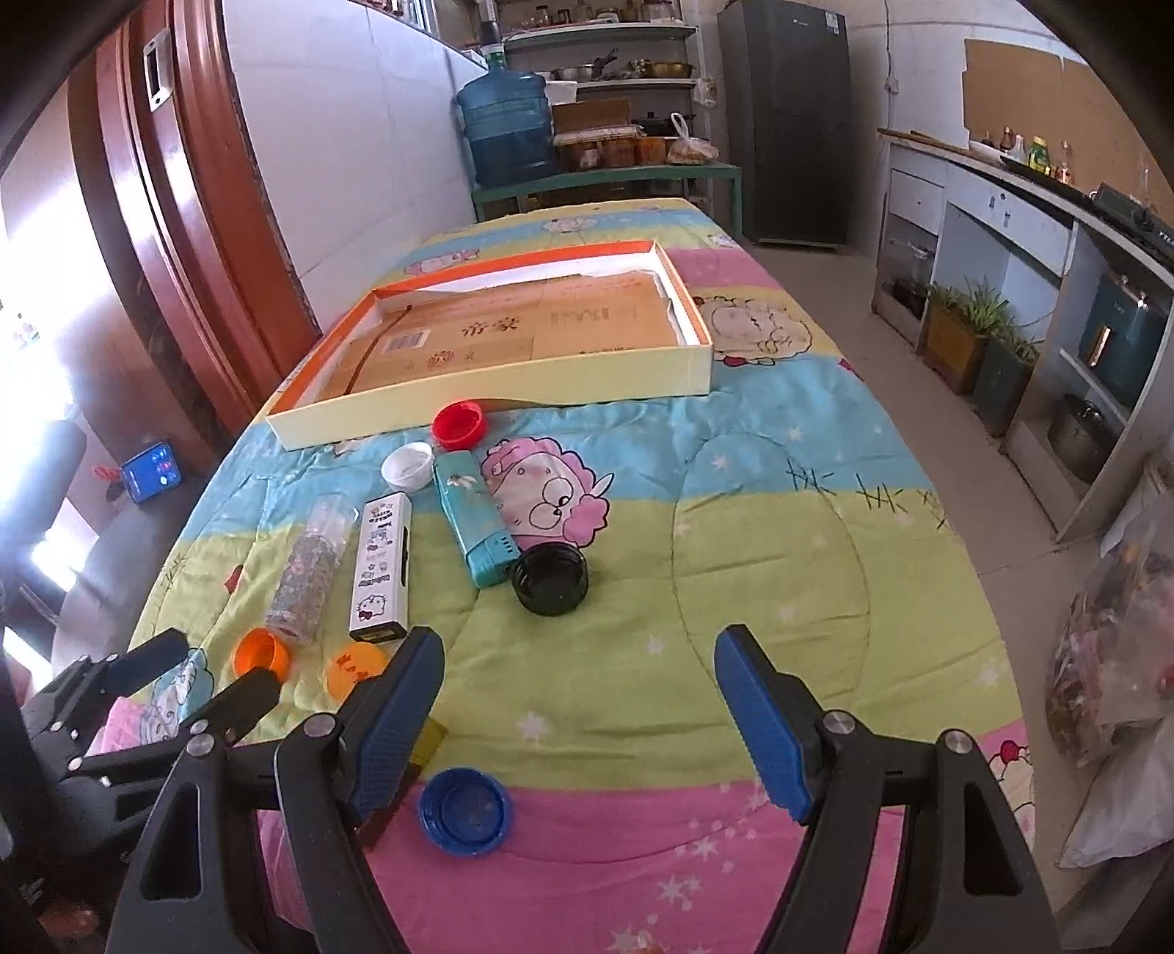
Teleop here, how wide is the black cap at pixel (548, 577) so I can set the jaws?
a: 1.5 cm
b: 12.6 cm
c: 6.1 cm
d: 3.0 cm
d
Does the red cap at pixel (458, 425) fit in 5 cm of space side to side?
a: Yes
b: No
a
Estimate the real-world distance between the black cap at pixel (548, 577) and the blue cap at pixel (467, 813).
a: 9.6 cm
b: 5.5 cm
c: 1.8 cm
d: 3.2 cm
a
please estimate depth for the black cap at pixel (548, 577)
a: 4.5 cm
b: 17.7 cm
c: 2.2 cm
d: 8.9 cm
b
